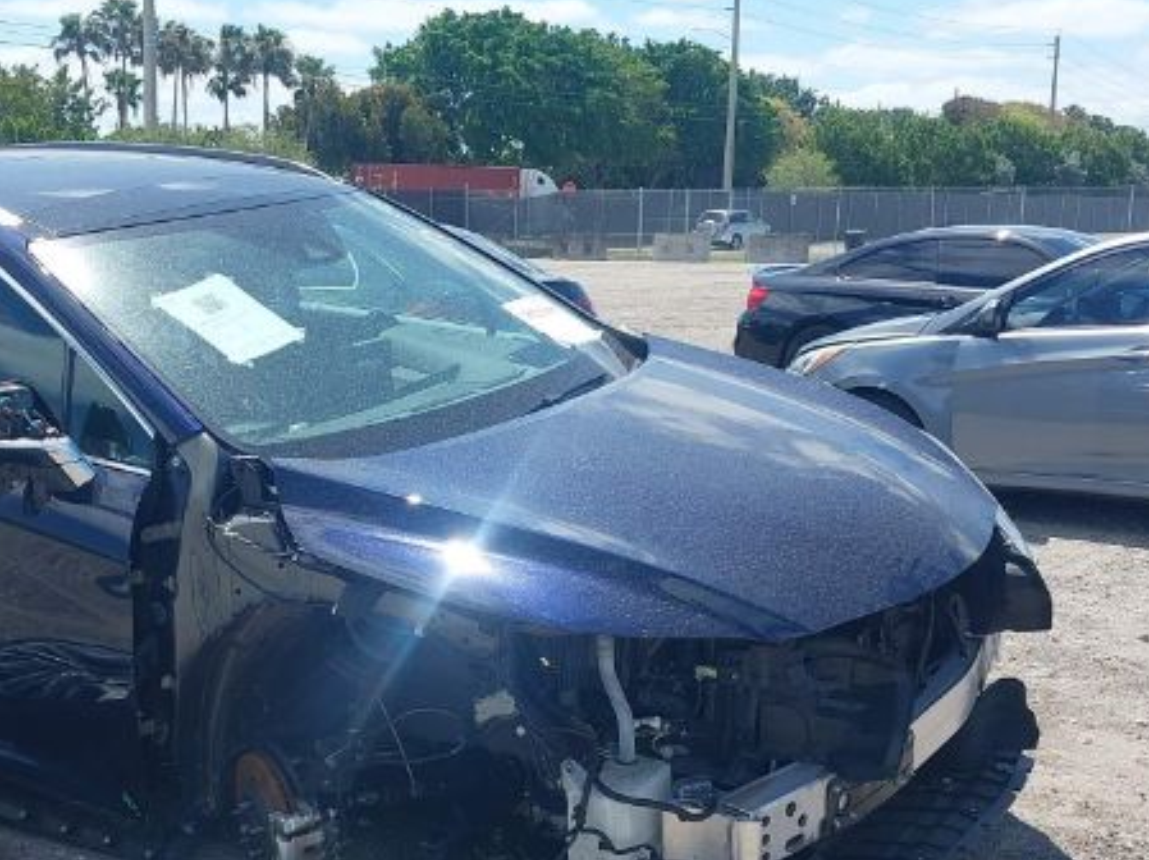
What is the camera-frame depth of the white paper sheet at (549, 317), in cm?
542.2
